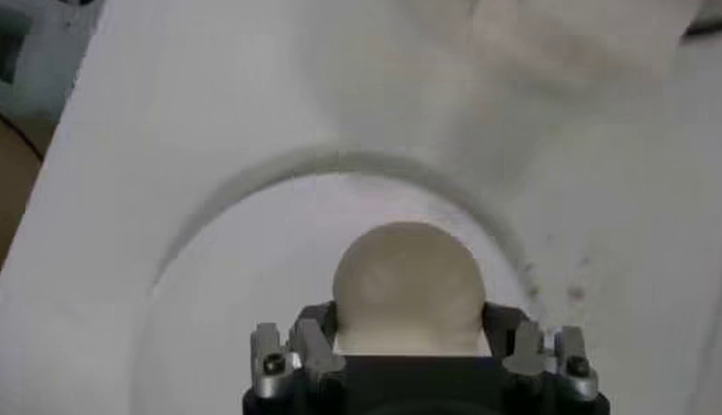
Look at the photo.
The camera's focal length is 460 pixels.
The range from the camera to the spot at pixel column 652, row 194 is sixteen inches.
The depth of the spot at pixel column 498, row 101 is fifteen inches.
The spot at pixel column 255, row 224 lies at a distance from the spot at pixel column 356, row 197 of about three inches.
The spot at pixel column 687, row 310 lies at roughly sixteen inches from the camera.
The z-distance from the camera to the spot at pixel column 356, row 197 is fourteen inches.
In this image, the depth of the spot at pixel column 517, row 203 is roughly fifteen inches.
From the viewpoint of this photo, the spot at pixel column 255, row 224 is fourteen inches away.
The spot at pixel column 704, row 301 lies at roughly sixteen inches from the camera.
